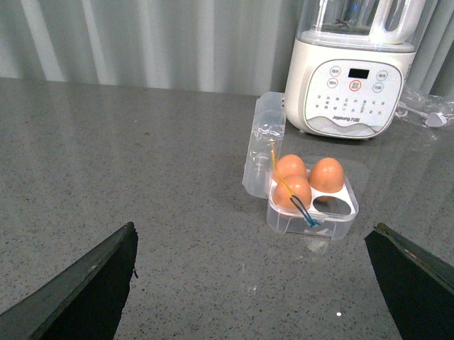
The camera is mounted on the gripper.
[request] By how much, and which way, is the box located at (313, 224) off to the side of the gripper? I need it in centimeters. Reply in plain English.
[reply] In the left-right direction, the box located at (313, 224) is displaced from the claw by 8.5cm right.
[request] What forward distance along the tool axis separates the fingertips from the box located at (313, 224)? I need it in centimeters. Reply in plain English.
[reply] Looking down the gripper's axis, the fingertips are behind the box located at (313, 224) by 16.0cm.
